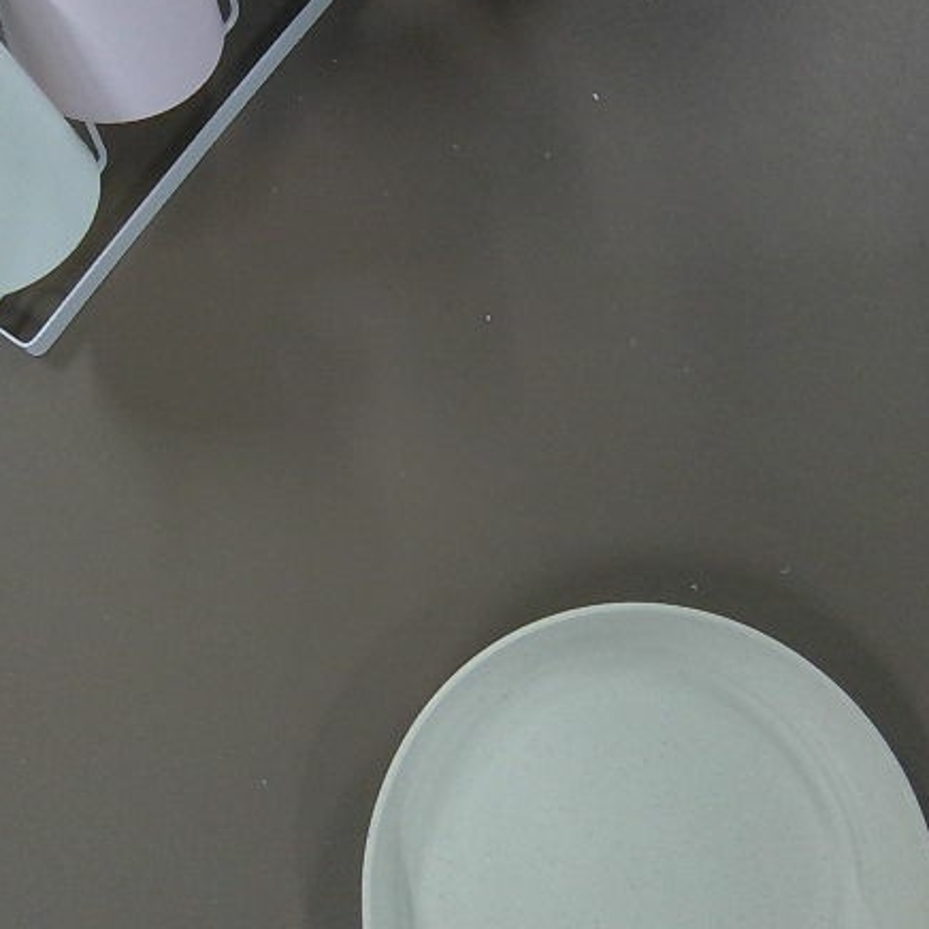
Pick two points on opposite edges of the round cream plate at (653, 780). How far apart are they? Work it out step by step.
Physical span ≈ 18.3 cm
Edges: (390, 765), (900, 765)
Span in the image = 900 − 390 = 510 px
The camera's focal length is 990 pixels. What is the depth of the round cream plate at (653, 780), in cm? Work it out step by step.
Depth = focal length × physical span / span in the image = 990 × 18.3 / 510 = 35.5 cm
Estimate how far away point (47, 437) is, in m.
0.407
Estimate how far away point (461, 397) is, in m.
0.405
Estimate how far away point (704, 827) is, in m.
0.365
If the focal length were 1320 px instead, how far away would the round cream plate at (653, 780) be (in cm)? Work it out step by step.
Depth = focal length × physical span / span in the image = 1320 × 18.3 / 510 = 47.4 cm
